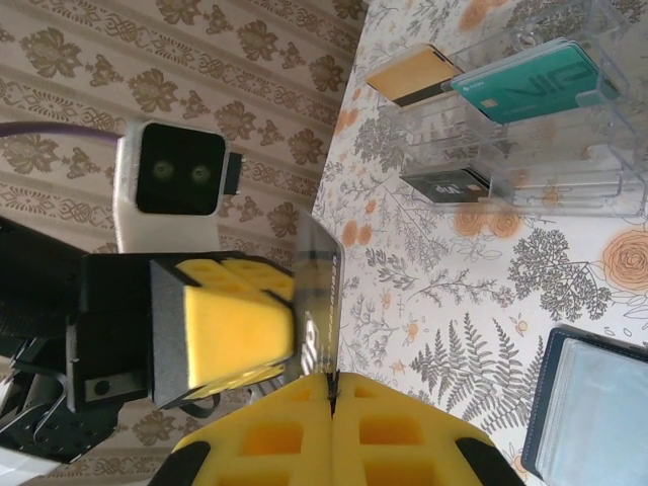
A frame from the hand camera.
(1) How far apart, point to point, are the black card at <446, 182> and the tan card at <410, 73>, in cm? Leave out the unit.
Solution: 10.1
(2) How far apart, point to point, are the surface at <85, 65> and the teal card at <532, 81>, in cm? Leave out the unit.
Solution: 60.2
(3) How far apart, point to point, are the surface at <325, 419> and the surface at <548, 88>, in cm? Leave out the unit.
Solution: 26.6
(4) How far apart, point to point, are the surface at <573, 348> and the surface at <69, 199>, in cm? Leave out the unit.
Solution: 65.6
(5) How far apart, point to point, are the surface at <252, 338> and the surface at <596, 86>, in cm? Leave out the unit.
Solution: 24.5
